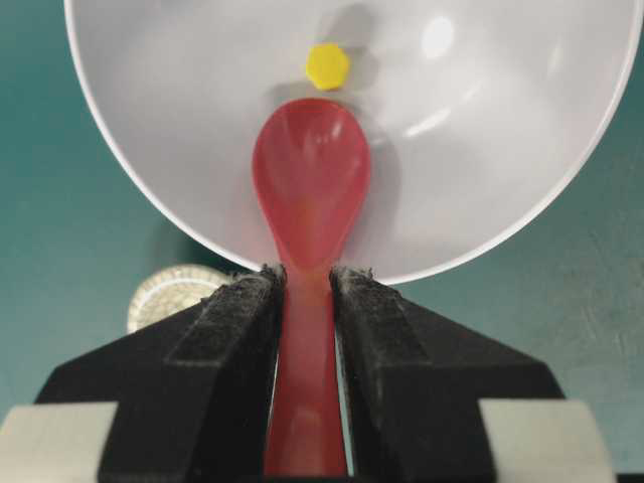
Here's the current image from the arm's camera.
Compute the depth of the spot at pixel <103, 256> in camera coordinates. Answer in mm. A rough figure will do. Digits only.

299

Need the closer of the spot at pixel <547, 417> and the spot at pixel <570, 271> to the camera.

spot at pixel <547, 417>

Tell me how far into the scene the spot at pixel <150, 331> sits, measured from the camera. Answer in mm. A rough figure will do. Digits only.

101

So how far away from us is the spot at pixel <508, 186> in this picture? Answer in mm. A rough figure will do. Digits only.

180

Estimate depth: the spot at pixel <498, 319>. Answer in mm. A rough figure will do. Digits only.

255

Report the depth value at the spot at pixel <506, 252>. Answer in mm. A rough figure will do. Digits only.

245

Compute the norm of the vector from the spot at pixel <498, 319> to the spot at pixel <103, 256>. Answer in mm. A rough figure will do. Digits only.

176

